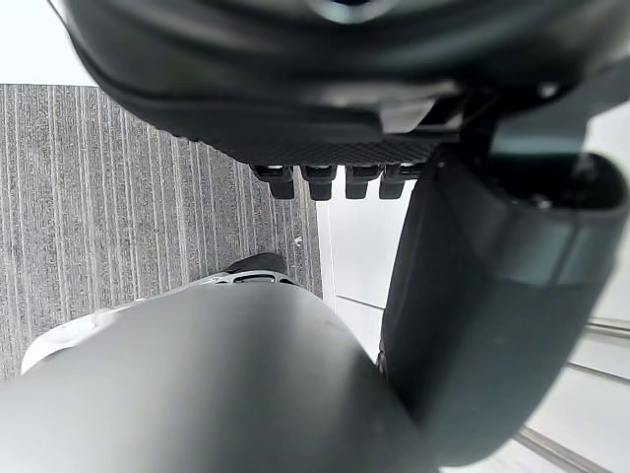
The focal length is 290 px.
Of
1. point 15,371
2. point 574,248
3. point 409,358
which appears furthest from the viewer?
point 15,371

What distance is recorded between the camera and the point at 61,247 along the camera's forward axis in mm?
516

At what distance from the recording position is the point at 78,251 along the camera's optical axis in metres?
0.523

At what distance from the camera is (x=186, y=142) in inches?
22.75

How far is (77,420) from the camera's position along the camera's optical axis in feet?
0.207

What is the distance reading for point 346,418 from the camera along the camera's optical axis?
0.065m

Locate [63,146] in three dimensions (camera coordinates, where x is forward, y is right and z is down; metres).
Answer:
(0.520, -0.481, -0.183)

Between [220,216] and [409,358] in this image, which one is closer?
[409,358]

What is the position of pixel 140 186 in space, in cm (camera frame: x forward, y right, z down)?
(55.4, -36.1, -11.7)

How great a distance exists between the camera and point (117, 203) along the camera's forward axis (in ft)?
1.780

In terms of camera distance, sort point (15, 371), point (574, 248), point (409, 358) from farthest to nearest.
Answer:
point (15, 371), point (409, 358), point (574, 248)

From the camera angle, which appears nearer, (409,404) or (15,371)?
(409,404)

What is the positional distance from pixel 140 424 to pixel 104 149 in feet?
2.118

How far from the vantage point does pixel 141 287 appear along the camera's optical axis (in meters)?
0.551

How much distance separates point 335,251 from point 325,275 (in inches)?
3.74

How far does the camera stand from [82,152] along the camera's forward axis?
0.528m

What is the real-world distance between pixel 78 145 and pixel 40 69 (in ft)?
0.446

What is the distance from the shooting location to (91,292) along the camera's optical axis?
20.78 inches

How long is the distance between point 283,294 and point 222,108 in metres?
0.073

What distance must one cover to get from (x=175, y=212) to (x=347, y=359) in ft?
1.923

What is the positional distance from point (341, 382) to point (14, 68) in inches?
29.95

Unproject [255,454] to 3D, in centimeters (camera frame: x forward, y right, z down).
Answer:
(5.7, -1.5, 4.0)
